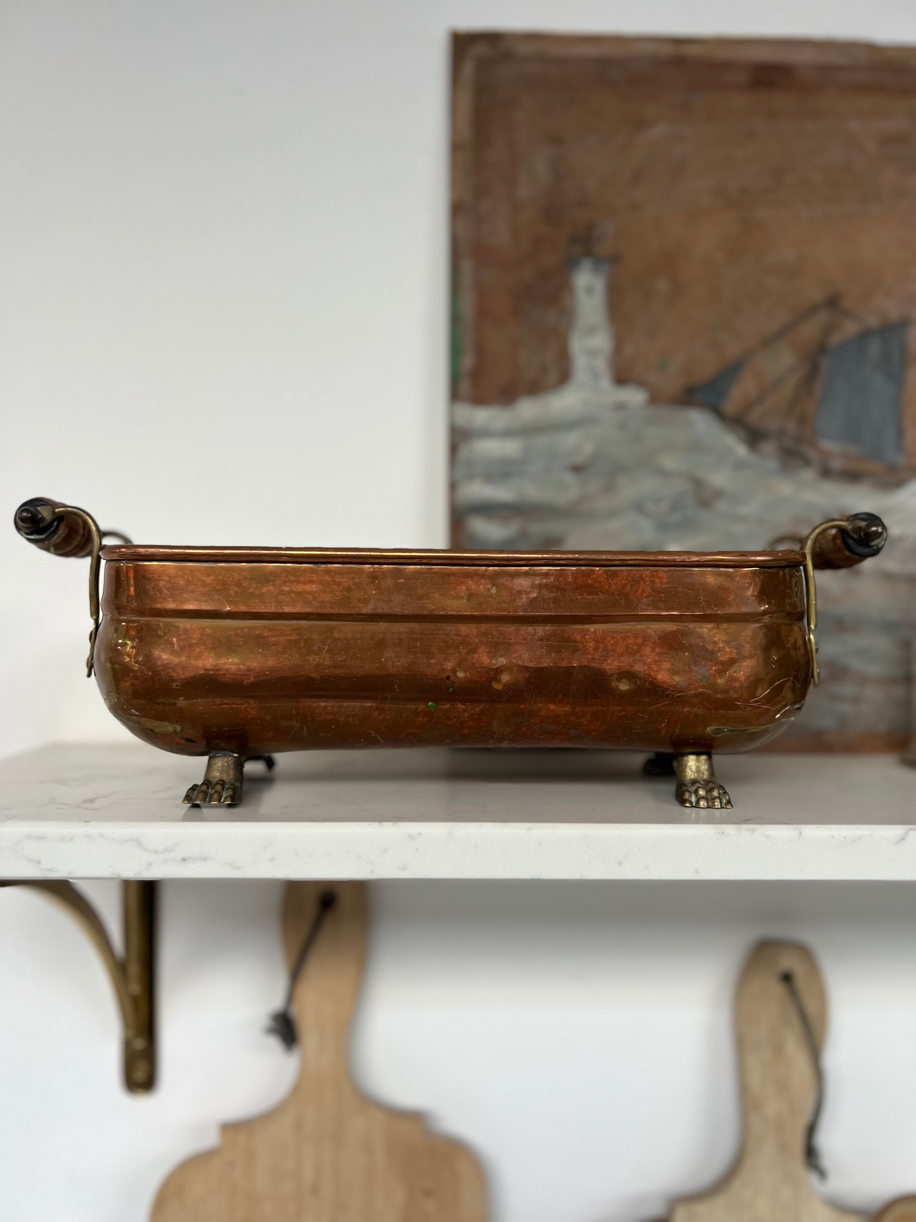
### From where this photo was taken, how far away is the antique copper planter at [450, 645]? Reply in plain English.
The distance between the lens and the antique copper planter at [450, 645] is 20.0 in.

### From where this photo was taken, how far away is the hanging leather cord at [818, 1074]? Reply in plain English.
The distance between the lens and the hanging leather cord at [818, 1074] is 26.0 in.

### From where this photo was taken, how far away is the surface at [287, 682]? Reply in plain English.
The distance between the lens and the surface at [287, 682] is 20.0 in.

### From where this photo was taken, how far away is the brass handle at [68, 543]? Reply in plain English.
The distance between the lens and the brass handle at [68, 543] is 20.1 in.

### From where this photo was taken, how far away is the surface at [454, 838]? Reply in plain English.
The distance between the lens and the surface at [454, 838] is 19.3 in.

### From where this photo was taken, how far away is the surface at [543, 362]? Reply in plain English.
The distance between the lens and the surface at [543, 362] is 26.9 in.

